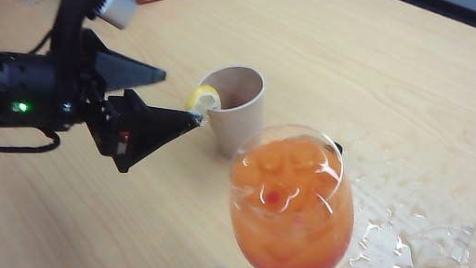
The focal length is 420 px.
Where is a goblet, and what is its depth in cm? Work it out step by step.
Position in the image: (291, 206)
Edge pixels: (235, 236), (350, 234)
Size in pixels = sqrt((350 - 235)**2 + (236 - 234)**2) = 115 px
Physical size ~ 6.8 cm
Depth = focal length * physical size / size in pixels = 420 * 6.8 / 115 = 24.8 cm
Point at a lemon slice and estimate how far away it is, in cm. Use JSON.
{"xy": [205, 97], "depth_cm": 43.1}
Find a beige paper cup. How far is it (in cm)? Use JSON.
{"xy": [238, 114], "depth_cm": 43.1}
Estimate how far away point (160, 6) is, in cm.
77.7
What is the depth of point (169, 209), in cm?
46.3
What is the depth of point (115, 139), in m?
0.30
